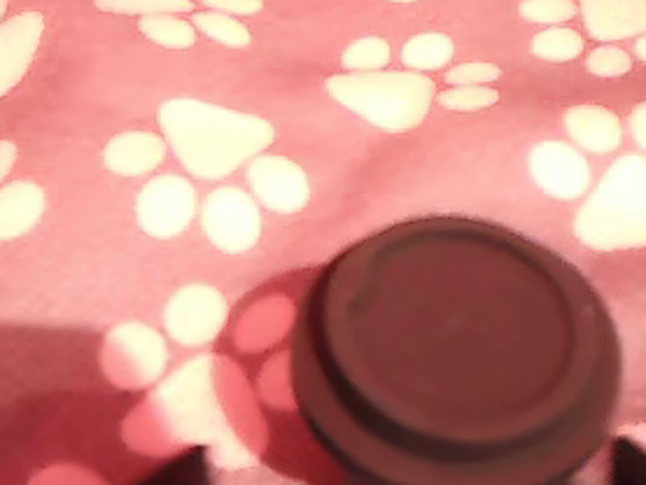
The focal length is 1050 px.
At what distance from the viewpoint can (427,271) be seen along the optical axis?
115 mm

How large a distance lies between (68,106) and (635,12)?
112mm

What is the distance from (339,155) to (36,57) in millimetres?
59

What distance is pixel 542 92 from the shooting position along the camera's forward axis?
0.620 feet

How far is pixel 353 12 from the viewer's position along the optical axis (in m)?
0.207

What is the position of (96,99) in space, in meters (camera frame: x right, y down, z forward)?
(-0.039, -0.025, 0.184)

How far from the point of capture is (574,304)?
0.371ft

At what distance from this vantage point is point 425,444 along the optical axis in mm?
103

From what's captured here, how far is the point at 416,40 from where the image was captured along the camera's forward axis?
20.2 cm

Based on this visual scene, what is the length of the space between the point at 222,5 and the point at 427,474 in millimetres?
126

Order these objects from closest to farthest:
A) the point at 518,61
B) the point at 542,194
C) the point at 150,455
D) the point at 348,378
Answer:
1. the point at 348,378
2. the point at 150,455
3. the point at 542,194
4. the point at 518,61

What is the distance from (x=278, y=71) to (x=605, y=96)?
59mm

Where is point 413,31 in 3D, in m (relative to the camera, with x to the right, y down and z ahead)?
(0.018, -0.041, 0.204)

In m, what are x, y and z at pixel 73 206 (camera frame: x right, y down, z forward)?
(-0.040, -0.006, 0.169)

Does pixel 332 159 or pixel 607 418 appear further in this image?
pixel 332 159

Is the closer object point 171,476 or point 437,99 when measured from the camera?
point 171,476

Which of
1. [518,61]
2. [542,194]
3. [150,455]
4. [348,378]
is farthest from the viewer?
[518,61]

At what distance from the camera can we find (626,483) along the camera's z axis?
115mm

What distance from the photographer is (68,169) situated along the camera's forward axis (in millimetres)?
173

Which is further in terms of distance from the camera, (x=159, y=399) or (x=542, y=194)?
(x=542, y=194)

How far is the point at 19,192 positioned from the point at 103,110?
2.2cm

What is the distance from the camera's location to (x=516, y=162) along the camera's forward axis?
0.176 metres
